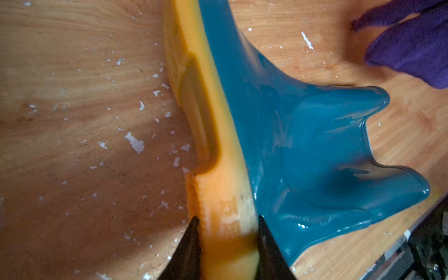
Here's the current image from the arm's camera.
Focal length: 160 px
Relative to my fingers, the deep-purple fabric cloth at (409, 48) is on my right.
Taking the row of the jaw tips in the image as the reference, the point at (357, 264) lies below it.
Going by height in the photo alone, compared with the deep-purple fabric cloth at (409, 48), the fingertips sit lower.
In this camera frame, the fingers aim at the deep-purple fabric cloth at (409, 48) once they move up.
